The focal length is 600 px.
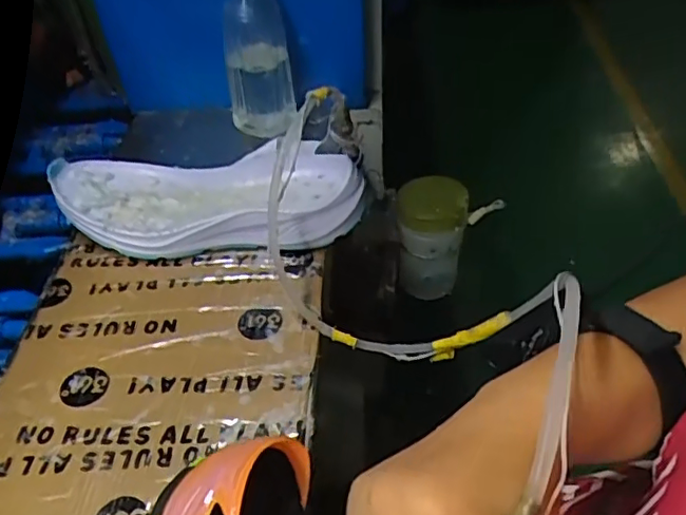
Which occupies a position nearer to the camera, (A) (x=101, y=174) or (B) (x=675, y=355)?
(B) (x=675, y=355)

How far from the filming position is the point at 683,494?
22.9 cm

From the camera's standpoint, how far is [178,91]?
677 mm

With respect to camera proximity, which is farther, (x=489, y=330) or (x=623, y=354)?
(x=489, y=330)

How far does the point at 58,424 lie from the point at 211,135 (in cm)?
36.9

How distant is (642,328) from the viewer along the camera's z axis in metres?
0.291

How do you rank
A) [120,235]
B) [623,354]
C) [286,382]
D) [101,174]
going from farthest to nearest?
1. [101,174]
2. [120,235]
3. [286,382]
4. [623,354]

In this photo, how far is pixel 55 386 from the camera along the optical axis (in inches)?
17.16

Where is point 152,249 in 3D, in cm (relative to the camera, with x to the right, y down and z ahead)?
(-16.1, -0.7, 51.0)

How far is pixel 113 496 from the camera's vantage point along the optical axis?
37.4 centimetres

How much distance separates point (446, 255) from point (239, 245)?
24.6 cm

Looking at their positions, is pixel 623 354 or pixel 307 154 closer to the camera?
pixel 623 354

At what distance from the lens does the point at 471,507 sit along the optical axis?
0.655ft

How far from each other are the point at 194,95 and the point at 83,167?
0.555 feet

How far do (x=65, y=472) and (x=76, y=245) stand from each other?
0.727 ft

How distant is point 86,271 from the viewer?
20.35 inches

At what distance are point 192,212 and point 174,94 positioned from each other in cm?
21.2

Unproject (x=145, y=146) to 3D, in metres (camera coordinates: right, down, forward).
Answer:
(-0.216, -0.121, 0.656)

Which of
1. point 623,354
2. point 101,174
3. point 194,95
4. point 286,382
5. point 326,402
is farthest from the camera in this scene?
point 326,402

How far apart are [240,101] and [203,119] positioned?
7.1 centimetres

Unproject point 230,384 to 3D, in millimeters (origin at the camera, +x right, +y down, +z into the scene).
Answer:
(-80, 90, 428)

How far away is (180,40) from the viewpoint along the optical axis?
2.021 ft

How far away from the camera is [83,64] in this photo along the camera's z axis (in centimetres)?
77.3
